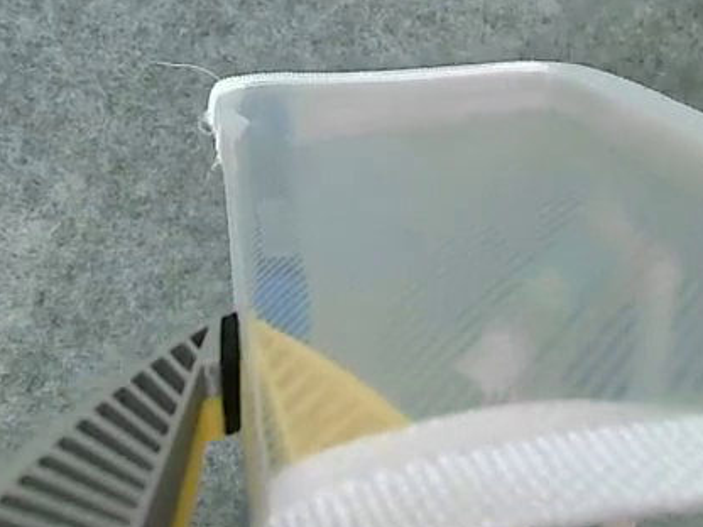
Estimate how far from the lens the translucent pouch at 512,242 is. Give it in cm. Answer in a sentence.

From the lens, the translucent pouch at 512,242 is about 22.1 cm away.

I want to know how far pixel 636,191 is from the camera. Give it in cm. Answer in a sentence.

The distance between the camera and pixel 636,191 comes out to 21.5 cm.

Is pixel 529,233 less than 30 cm away from where the picture was taken? (yes/no)

yes

